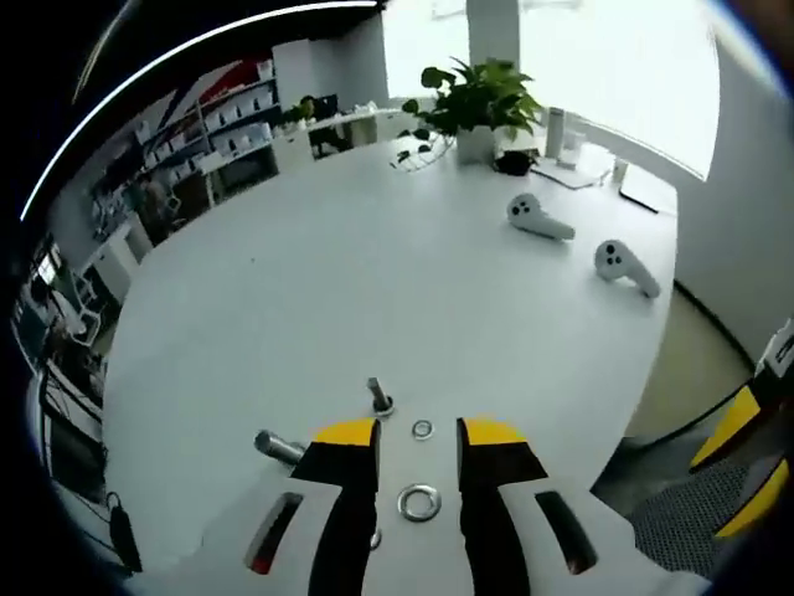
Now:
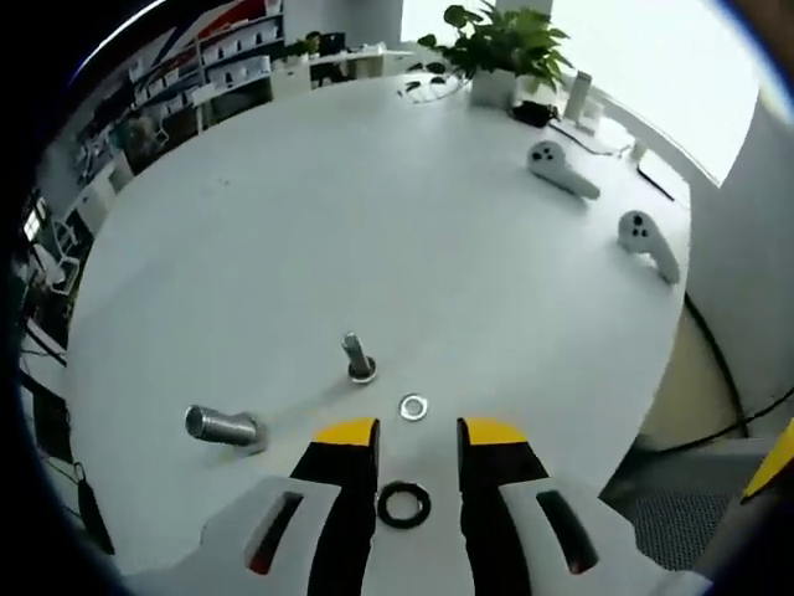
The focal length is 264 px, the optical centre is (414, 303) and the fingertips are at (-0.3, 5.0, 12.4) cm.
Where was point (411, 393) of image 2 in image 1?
[422, 420]
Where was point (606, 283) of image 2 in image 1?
[584, 312]
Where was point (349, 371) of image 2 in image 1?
[373, 406]
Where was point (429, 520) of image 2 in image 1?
[438, 516]
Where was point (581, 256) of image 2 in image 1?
[560, 293]
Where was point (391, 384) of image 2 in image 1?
[406, 414]
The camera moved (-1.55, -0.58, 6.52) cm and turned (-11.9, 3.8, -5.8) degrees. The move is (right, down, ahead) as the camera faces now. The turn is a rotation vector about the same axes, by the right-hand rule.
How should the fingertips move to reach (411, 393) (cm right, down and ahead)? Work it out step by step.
Match in image 1: (422, 420)
Lens distortion: too large to triangulate
Depth by eye ≈ 17.7 cm
Right of the camera ≈ -0.2 cm
Down from the camera ≈ 6.3 cm
From the fingertips = (right, down, depth) - fingertips = (-0.2, 6.3, 17.7) - (-0.3, 5.0, 12.4) = (0.1, 1.3, 5.3) cm
Would closing now pinch that exact spot? no
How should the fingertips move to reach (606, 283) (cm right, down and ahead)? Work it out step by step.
Match in image 1: (584, 312)
Lens distortion: too large to triangulate
Depth by eye ≈ 24.3 cm
Right of the camera ≈ 21.9 cm
Down from the camera ≈ -2.2 cm
From the fingertips = (right, down, depth) - fingertips = (21.9, -2.2, 24.3) - (-0.3, 5.0, 12.4) = (22.2, -7.2, 11.9) cm
Would closing now pinch that exact spot? no
